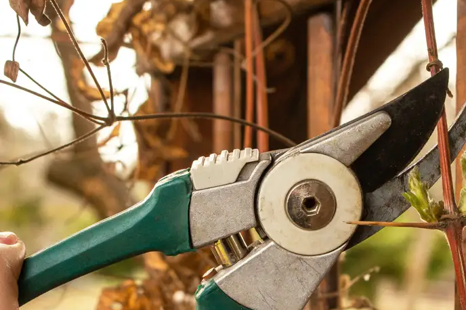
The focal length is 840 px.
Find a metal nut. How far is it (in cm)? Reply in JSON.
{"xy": [311, 204], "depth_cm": 31.0}
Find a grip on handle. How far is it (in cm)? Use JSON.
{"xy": [114, 239], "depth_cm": 31.0}
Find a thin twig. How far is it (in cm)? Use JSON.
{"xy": [458, 237], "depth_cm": 28.6}
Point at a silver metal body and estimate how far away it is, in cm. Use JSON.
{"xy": [301, 210], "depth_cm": 30.9}
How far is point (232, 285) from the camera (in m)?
0.31
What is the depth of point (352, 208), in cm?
30.9
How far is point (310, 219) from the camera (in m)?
0.31
